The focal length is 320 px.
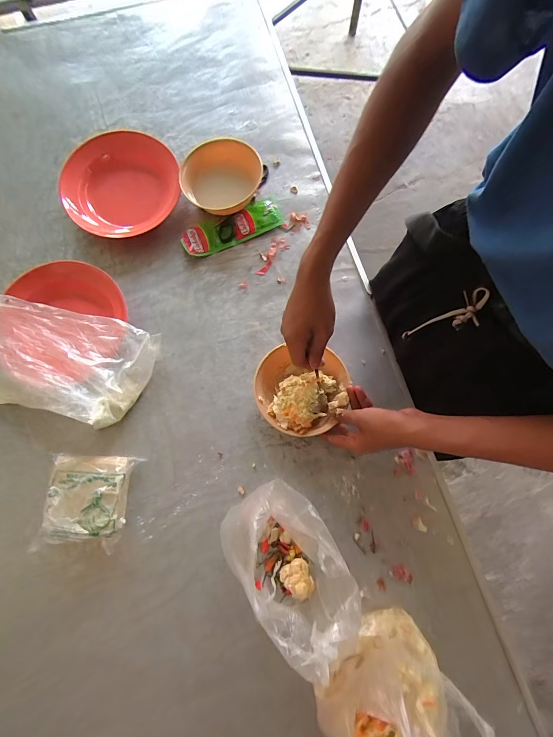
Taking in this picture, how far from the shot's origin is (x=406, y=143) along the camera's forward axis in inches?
13.83

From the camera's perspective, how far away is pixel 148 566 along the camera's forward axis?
1.574 feet

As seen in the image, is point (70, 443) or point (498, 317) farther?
point (70, 443)

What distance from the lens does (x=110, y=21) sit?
63.1 centimetres

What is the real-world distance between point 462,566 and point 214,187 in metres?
0.755

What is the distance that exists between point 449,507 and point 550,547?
1110 mm

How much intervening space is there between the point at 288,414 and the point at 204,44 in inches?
30.44

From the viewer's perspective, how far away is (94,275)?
0.551 metres

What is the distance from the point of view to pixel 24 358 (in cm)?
49.1

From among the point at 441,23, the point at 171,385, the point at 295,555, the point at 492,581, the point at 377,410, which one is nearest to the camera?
the point at 441,23

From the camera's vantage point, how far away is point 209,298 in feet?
1.885

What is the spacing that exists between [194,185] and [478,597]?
80.3cm

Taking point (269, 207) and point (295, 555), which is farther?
point (269, 207)

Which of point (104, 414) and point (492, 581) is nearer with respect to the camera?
point (104, 414)

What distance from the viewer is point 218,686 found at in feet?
1.467

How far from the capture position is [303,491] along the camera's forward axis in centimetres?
50.5

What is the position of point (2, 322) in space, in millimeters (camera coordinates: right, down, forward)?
(-425, -71, 502)

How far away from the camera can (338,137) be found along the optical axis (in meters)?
1.543

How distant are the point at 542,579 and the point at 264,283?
147.3cm

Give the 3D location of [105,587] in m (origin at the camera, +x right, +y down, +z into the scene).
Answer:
(-0.251, 0.320, 0.474)

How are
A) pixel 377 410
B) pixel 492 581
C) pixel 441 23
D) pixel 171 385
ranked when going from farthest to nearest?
1. pixel 492 581
2. pixel 171 385
3. pixel 377 410
4. pixel 441 23

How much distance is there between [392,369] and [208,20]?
80.2cm

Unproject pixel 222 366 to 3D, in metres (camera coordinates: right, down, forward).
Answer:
(-0.092, -0.003, 0.553)
